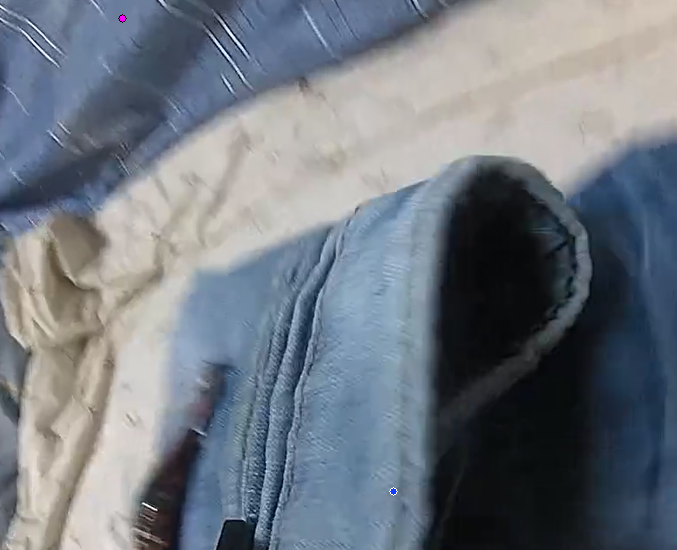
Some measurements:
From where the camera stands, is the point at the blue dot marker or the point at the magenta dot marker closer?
point at the blue dot marker
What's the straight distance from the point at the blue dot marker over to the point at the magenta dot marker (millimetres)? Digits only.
445
